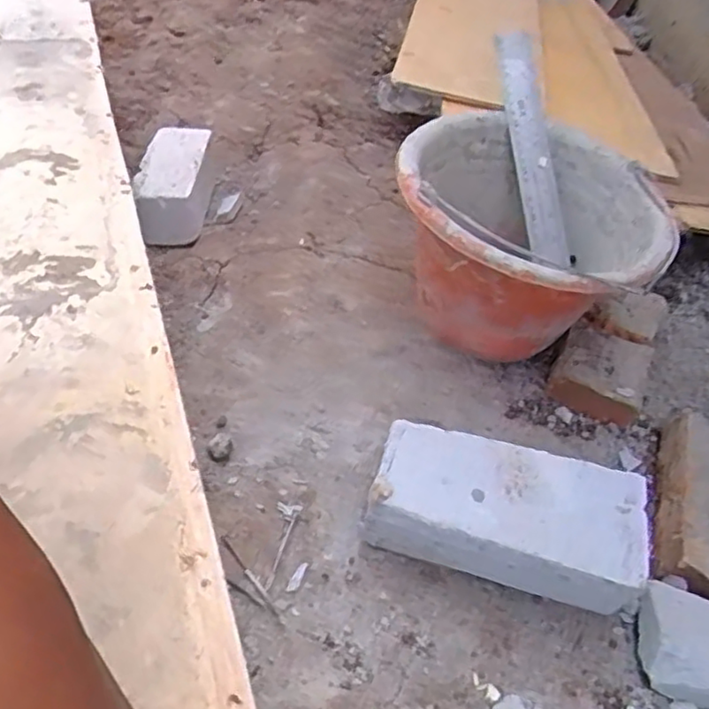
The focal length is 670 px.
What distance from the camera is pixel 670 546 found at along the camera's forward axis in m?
0.56

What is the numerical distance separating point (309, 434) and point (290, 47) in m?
0.94

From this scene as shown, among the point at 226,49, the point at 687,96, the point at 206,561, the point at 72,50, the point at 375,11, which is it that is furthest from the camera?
the point at 375,11

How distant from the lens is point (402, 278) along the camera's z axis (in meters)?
0.75

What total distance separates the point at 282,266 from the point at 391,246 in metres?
0.14

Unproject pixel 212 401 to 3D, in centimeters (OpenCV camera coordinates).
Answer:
(-13.7, 4.6, 65.1)

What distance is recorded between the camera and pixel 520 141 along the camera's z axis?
0.69 metres

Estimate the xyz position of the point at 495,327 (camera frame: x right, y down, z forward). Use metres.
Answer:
(0.130, -0.025, 0.622)

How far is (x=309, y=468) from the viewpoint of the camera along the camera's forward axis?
0.60m

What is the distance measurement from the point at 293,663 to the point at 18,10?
1.25 metres

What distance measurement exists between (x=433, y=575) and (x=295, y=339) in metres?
0.27

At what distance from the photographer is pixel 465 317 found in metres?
0.63

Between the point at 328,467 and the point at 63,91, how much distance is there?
67.7 cm

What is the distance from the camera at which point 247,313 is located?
713 mm

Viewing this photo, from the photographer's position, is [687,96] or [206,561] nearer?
[206,561]

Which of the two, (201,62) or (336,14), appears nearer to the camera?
(201,62)

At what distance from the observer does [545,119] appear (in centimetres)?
68.7

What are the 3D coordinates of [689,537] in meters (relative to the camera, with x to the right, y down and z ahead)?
(0.277, 0.152, 0.558)

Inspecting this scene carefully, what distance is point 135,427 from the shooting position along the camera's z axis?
1.666 feet

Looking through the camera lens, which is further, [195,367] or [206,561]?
[195,367]

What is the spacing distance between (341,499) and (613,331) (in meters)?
0.34

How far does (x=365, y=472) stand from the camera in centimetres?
58.9

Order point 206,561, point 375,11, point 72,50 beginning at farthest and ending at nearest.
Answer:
point 375,11
point 72,50
point 206,561
